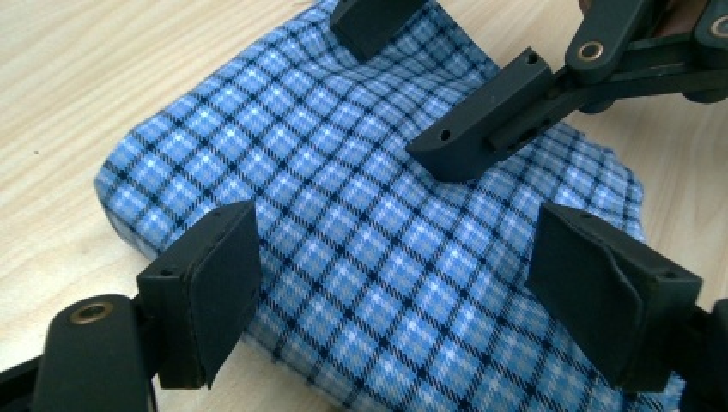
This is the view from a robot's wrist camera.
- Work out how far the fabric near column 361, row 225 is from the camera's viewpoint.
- 99 millimetres.
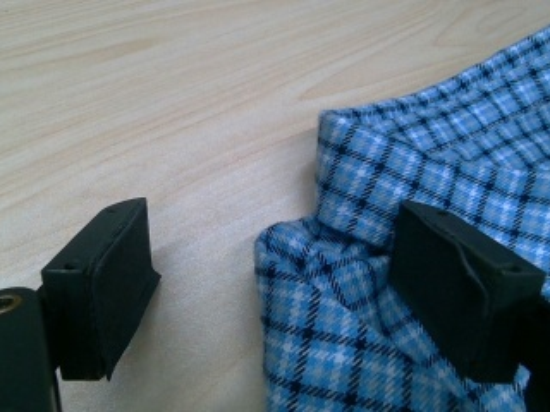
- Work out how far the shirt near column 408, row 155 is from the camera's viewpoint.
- 106 millimetres.
